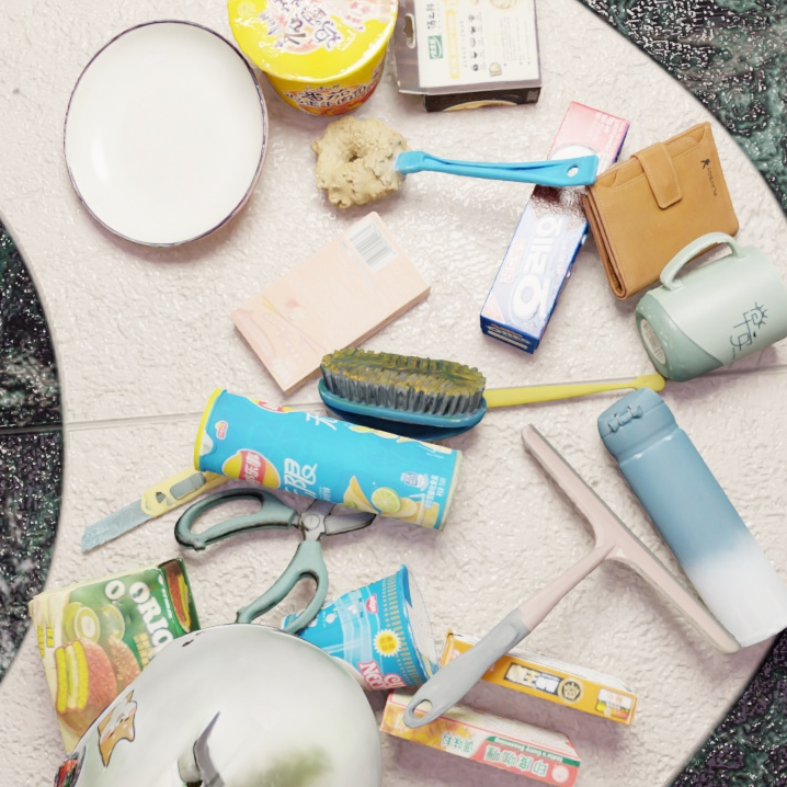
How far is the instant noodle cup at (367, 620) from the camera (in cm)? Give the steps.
Edge pixels: (299, 637), (416, 582)
True size across the line of sight: about 10.5 cm
Size in the image = sqrt((416 - 299)^2 + (637 - 582)^2) = 129 px
Focal length: about 1010 px
Distance = focal length * true size / size in the image = 1010 * 10.5 / 129 = 82.2 cm
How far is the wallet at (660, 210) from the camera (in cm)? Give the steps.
Edge pixels: (595, 242), (724, 178)
True size across the line of sight: about 12.0 cm
Size in the image = sqrt((724 - 595)^2 + (242 - 178)^2) = 144 px
Distance = focal length * true size / size in the image = 1010 * 12.0 / 144 = 84.2 cm
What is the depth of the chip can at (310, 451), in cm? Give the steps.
Edge pixels: (199, 427), (454, 491)
True size across the line of sight: about 21.7 cm
Size in the image = sqrt((454 - 199)^2 + (491 - 427)^2) = 263 px
Distance = focal length * true size / size in the image = 1010 * 21.7 / 263 = 83.3 cm
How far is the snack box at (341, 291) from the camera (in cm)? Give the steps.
Edge pixels: (255, 354), (402, 248)
True size across the line of sight: about 15.8 cm
Size in the image = sqrt((402 - 255)^2 + (354 - 248)^2) = 181 px
Distance = focal length * true size / size in the image = 1010 * 15.8 / 181 = 88.2 cm
